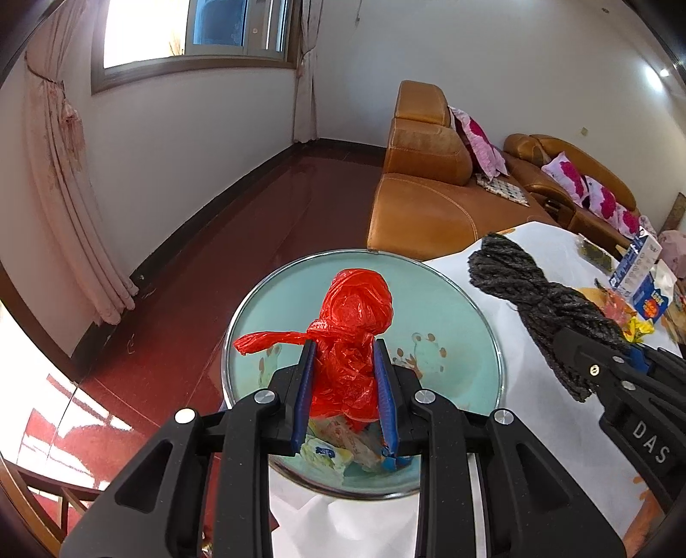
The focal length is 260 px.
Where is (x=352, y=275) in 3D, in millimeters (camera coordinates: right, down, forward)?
(5, -4, 147)

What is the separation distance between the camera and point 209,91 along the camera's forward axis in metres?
0.953

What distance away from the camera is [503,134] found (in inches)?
78.03

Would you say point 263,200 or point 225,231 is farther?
point 263,200

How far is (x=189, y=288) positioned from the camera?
3.246 ft

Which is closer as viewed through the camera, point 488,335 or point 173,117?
point 488,335

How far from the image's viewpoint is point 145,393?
628 millimetres

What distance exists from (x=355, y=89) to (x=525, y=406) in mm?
2620

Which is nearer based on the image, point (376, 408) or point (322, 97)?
point (376, 408)

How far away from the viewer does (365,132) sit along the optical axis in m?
2.274

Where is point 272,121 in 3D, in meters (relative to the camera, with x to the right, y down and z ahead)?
(-0.541, -1.233, 1.710)

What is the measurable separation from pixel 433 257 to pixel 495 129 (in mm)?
2214

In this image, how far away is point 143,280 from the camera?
910mm

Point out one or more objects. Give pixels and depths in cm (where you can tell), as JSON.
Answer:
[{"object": "cord", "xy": [528, 288]}, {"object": "crumpled red plastic bag", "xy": [356, 309], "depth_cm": 13.2}, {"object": "round pale-blue basin", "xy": [463, 318], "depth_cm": 23.3}]

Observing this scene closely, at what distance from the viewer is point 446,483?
0.145ft

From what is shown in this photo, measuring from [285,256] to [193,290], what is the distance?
461 millimetres

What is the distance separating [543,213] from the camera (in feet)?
3.500

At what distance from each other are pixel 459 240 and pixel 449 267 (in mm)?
511
